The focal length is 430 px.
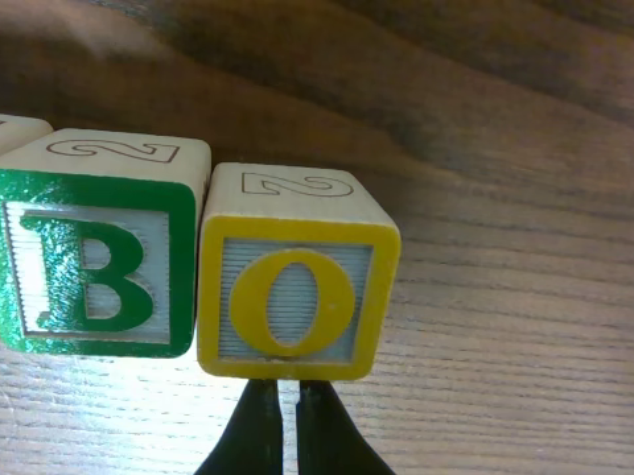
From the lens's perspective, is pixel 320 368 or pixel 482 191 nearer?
pixel 320 368

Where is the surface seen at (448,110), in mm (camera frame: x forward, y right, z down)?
(90, 26, -26)

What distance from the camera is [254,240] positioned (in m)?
0.061

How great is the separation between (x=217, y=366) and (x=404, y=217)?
0.173ft

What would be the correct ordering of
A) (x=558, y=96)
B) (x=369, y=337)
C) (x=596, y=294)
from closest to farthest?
(x=369, y=337), (x=558, y=96), (x=596, y=294)

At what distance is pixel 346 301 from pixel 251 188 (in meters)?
0.024

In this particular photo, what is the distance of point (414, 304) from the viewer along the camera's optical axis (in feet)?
0.354

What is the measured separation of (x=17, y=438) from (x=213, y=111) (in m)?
0.102

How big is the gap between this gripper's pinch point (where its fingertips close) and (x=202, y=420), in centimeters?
3.2

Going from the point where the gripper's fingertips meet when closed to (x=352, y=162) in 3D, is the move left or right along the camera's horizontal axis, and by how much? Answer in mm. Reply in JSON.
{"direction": "right", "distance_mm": 17}

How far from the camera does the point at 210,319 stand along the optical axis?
0.065 metres

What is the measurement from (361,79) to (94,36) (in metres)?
0.050

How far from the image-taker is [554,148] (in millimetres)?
97

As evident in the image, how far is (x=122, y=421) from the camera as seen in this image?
0.109 meters

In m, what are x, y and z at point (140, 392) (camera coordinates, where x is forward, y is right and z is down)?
(0.107, -0.046, 0.040)

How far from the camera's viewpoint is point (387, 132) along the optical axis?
8.9 centimetres

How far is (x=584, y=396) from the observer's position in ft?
0.427

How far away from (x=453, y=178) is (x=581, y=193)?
3.1 centimetres

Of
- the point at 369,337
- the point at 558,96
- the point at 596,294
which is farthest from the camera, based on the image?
the point at 596,294

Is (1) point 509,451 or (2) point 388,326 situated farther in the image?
(1) point 509,451

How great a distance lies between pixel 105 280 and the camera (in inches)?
2.36

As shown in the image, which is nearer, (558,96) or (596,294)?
(558,96)

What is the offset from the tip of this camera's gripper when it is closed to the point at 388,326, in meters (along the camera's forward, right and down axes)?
(0.015, 0.027, -0.012)

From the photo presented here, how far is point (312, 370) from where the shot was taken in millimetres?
72

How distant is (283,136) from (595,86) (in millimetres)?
65

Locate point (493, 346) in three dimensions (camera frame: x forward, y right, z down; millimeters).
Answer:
(117, 46, 29)

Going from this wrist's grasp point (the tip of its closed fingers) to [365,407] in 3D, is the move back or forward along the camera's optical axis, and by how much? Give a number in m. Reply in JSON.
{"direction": "forward", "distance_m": 0.025}
